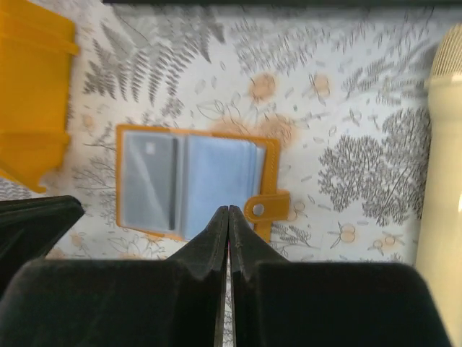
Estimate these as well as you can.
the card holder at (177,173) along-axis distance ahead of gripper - 0.091 m
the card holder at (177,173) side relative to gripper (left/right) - Left
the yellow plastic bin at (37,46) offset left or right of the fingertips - Left by 0.169 m
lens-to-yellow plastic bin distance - 0.246 m
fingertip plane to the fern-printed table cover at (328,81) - 0.111 m
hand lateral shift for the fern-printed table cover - Right by 0.074 m
